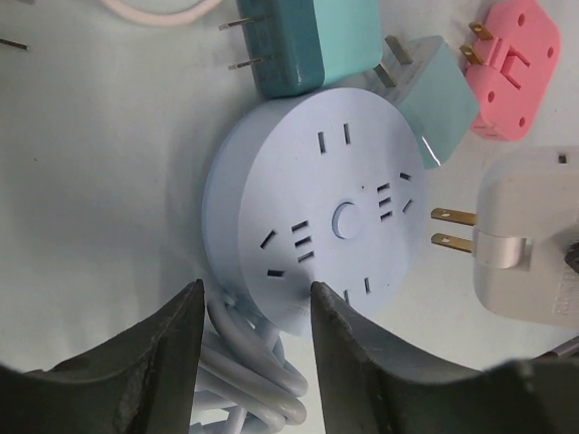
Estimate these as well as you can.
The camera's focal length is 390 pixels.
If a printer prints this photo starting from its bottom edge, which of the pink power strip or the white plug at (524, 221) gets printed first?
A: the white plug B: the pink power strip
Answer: A
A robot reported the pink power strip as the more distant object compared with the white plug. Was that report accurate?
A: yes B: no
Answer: A
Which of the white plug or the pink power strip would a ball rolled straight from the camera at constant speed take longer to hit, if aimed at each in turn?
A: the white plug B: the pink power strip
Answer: B
